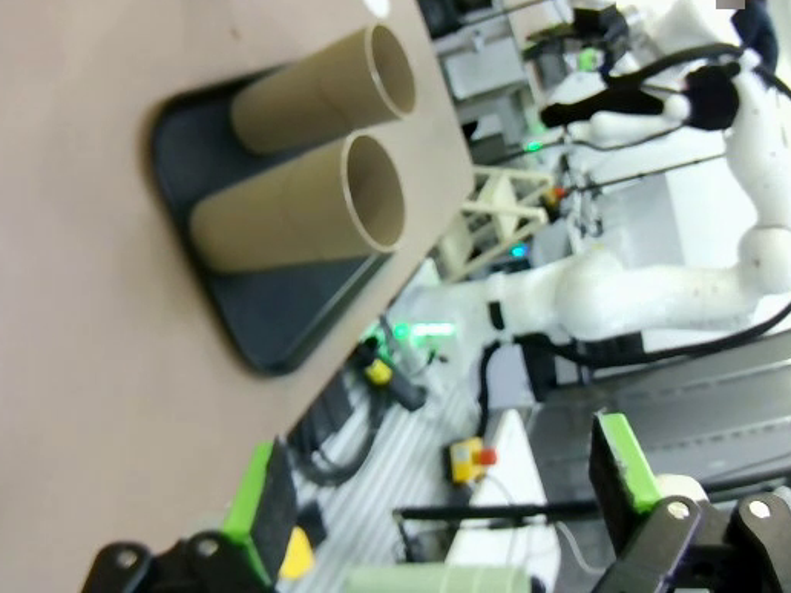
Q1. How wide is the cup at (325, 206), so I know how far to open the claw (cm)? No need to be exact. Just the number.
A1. 7

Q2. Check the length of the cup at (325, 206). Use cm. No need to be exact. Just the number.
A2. 17

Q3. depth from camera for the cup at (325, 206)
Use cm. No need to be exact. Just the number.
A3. 36

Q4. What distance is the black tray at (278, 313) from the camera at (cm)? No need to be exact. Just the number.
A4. 51

